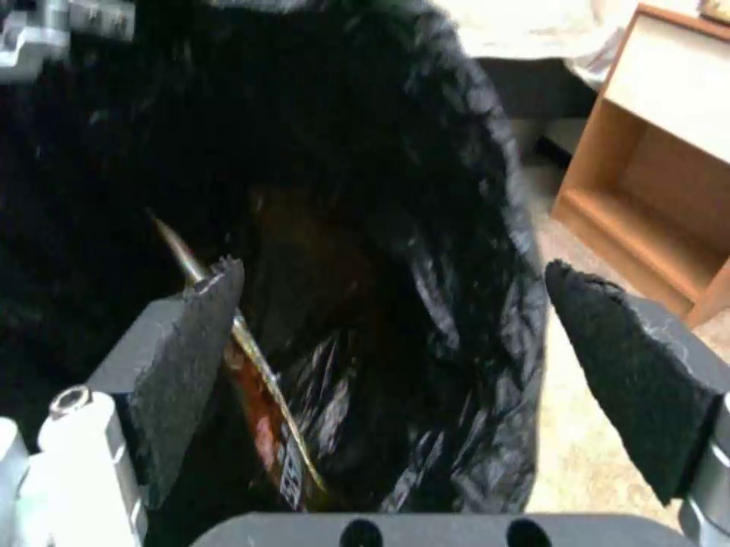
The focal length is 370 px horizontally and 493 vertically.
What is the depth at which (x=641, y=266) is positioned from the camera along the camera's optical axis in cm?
90.6

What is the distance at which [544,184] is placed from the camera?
119.0 cm

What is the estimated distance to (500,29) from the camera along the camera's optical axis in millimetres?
735

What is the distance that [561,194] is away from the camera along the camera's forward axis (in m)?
1.055

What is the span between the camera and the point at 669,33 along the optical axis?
0.807 metres

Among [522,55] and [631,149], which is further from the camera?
[631,149]

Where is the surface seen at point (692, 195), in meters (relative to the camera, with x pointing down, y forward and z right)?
(-0.165, 1.004, 0.881)

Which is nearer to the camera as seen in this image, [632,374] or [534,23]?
[632,374]

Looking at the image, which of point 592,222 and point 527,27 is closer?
point 527,27

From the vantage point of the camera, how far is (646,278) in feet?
2.949

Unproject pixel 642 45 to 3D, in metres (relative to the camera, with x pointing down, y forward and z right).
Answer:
(-0.401, 0.854, 0.635)

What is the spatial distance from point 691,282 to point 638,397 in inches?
39.65

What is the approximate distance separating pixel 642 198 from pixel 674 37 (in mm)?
394

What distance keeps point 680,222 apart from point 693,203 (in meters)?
0.045

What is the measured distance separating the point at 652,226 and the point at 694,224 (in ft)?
0.416

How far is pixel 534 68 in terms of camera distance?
0.876 m

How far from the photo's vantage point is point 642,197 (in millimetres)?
1100
